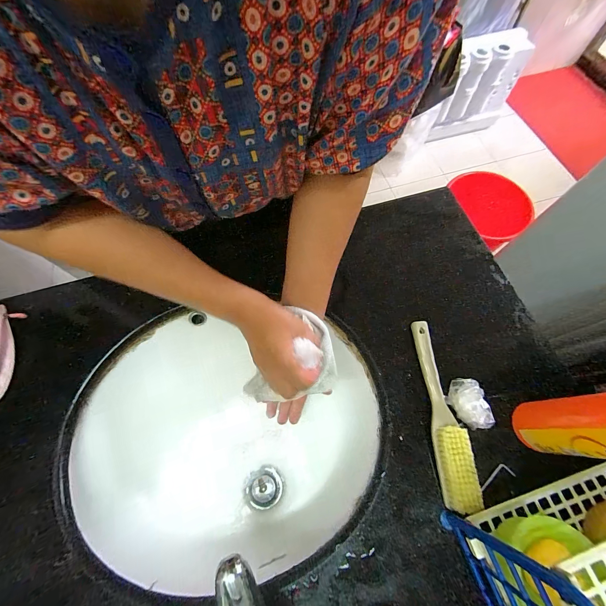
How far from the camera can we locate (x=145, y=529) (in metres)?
0.426

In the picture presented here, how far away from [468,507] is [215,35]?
1.534 ft

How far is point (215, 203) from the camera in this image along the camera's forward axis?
301 mm

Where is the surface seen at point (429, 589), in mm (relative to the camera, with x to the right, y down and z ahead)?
(136, 309, 316)

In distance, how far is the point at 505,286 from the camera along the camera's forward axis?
45.4 cm

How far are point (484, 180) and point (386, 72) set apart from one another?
1163 millimetres

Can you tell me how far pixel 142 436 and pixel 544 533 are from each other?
54.1cm

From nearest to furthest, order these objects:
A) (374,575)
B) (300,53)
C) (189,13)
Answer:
1. (189,13)
2. (300,53)
3. (374,575)

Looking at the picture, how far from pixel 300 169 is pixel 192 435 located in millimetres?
465

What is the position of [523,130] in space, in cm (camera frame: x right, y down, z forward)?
(137.8, -107.9, 183.3)

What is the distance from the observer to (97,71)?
0.168 m

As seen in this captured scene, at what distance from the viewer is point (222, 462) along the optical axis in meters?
0.498

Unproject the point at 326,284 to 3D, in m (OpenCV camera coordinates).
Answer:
(0.031, -0.024, 0.384)

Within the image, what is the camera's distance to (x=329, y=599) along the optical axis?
0.315 meters

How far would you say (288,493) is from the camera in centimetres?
48.1

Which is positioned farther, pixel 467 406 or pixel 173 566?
pixel 173 566

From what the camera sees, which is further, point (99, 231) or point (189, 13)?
point (99, 231)

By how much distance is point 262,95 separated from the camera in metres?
0.198

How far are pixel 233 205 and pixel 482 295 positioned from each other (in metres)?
0.395

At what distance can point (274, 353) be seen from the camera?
33.7 cm

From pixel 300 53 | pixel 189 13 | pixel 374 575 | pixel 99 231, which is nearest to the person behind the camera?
pixel 189 13

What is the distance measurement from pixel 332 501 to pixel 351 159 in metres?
0.485
